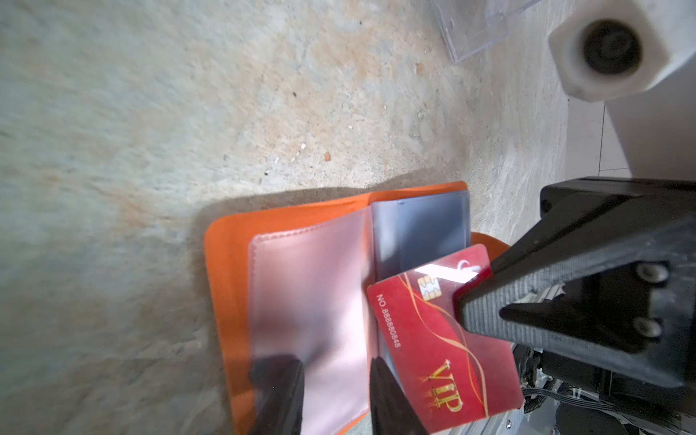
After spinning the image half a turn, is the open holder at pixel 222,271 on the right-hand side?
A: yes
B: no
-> A
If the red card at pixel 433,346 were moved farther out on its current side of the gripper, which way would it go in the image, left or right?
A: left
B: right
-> B
